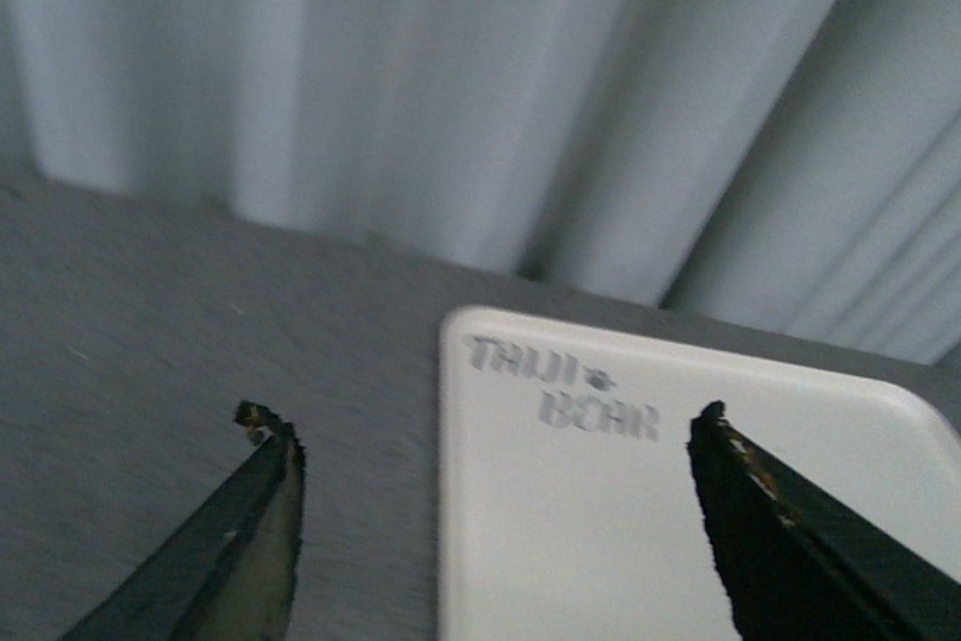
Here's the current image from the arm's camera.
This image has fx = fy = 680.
the plate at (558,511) left-right relation to gripper: right
remaining stroke from the jaw tips to the plate (centimetres): 18.4
the plate height off gripper centerline, wrist view (centimetres): down: 21.4
